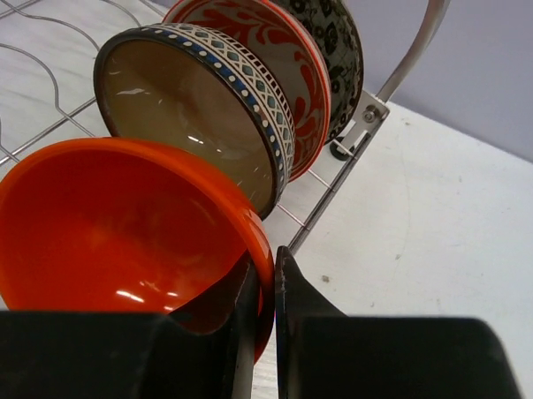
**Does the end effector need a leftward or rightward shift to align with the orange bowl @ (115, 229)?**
Left.

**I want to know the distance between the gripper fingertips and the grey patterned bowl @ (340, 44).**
~11.9 cm.

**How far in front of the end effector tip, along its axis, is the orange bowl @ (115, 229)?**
~1.9 cm.

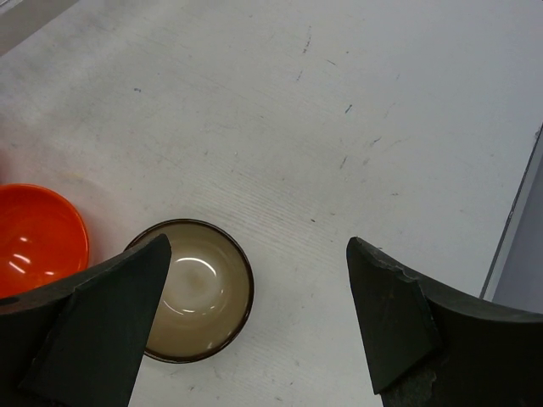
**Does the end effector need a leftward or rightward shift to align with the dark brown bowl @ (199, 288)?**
Left.

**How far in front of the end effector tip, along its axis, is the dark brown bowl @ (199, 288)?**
~5.6 cm.

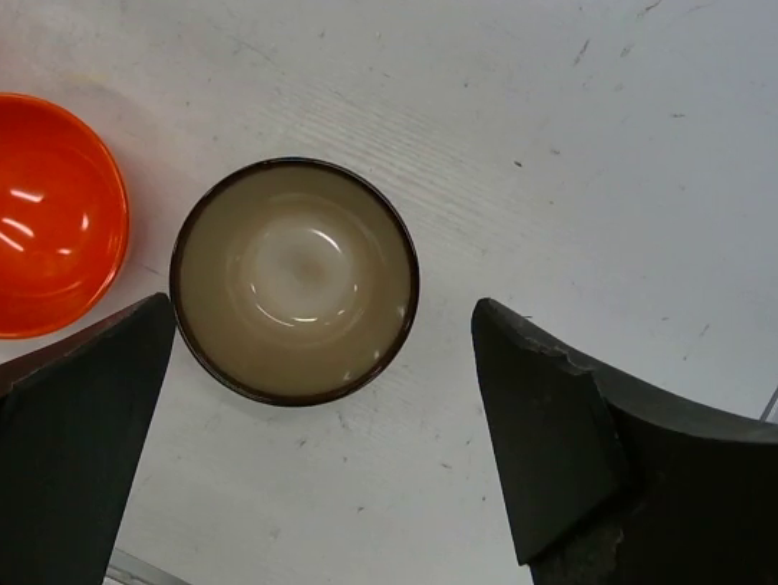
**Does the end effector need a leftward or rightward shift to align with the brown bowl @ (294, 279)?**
Left.

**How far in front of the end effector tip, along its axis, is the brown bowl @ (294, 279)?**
~9.7 cm.

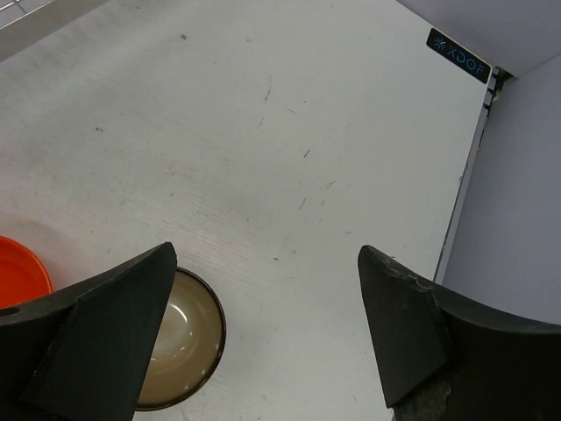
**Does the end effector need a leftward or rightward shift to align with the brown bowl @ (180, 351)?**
Left.

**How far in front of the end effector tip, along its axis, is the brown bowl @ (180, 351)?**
~2.0 cm.

